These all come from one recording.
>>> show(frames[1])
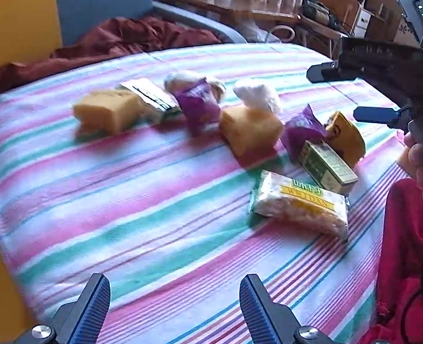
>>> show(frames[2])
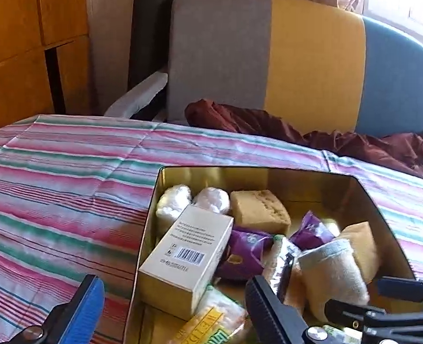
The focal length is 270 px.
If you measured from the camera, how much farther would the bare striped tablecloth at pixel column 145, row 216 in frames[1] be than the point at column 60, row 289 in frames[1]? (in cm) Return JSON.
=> {"result_cm": 6.5}
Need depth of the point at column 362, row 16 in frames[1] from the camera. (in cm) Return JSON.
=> {"result_cm": 175.5}
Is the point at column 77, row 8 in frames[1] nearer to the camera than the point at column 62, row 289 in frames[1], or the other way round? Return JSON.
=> {"result": "point at column 62, row 289 in frames[1]"}
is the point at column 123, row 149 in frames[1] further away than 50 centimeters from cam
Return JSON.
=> {"result": false}
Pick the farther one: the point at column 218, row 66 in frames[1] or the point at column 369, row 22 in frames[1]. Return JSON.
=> {"result": "point at column 369, row 22 in frames[1]"}
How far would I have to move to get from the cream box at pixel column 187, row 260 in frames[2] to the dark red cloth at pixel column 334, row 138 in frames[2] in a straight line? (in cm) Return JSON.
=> {"result_cm": 45.8}
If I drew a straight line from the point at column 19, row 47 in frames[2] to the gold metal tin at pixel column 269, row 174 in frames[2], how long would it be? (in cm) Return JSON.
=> {"result_cm": 95.8}
